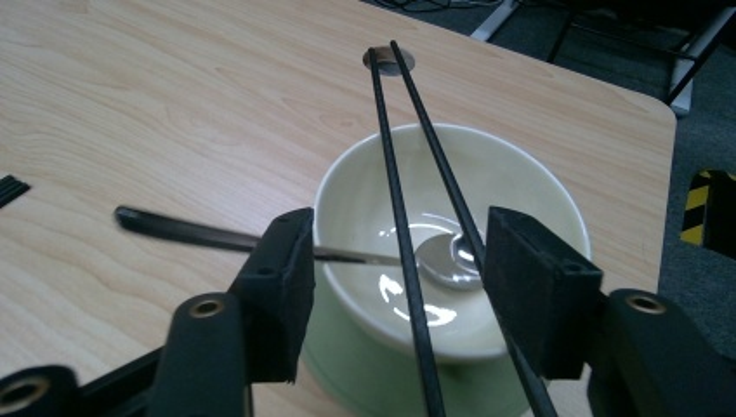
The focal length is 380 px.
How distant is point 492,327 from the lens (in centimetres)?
17.9

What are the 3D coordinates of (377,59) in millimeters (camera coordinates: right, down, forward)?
(10, -140, 357)

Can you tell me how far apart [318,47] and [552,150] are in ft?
0.759

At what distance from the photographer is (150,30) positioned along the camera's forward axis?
0.367 meters

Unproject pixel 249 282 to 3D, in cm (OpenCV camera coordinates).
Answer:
(-2.1, 1.3, 6.8)

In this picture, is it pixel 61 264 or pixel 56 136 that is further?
pixel 56 136

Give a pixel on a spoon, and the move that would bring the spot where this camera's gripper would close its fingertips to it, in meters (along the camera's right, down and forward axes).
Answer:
(440,261), offset (0.029, 0.021, 0.086)

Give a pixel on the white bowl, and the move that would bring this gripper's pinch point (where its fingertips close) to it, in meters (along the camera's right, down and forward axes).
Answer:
(530, 186), offset (0.074, -0.017, 0.080)

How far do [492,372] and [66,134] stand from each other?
1.093 ft

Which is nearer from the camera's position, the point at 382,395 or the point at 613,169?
the point at 382,395

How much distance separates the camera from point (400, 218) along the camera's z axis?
0.687 ft

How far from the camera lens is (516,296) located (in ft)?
0.273

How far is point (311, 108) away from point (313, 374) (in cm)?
20.6

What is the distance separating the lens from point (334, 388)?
18.6 cm

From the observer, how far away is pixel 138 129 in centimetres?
28.7

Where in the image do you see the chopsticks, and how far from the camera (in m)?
[400,216], 0.209 m

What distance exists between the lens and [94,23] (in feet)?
1.210

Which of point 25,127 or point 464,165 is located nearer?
point 464,165

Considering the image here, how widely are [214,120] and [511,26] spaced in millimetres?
1694

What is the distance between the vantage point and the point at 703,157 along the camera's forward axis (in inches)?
48.95
